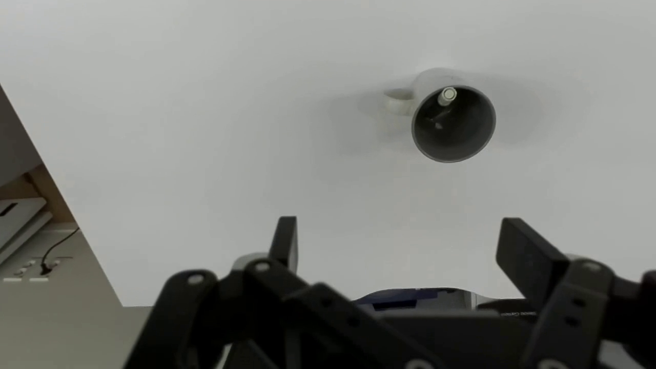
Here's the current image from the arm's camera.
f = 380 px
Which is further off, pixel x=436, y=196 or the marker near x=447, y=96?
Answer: pixel x=436, y=196
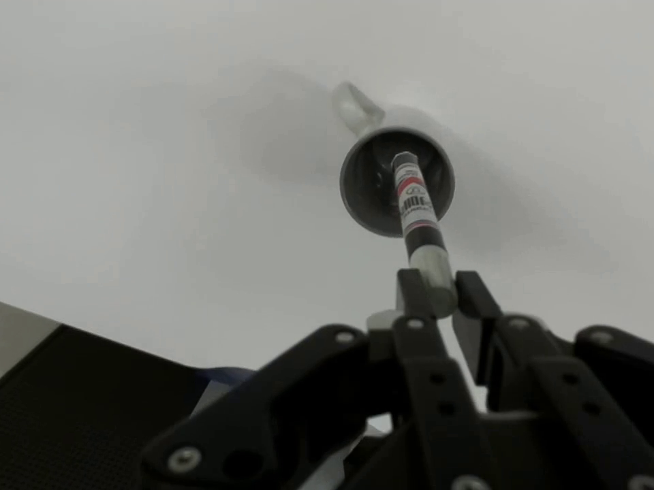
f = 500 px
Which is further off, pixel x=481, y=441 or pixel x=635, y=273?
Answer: pixel x=635, y=273
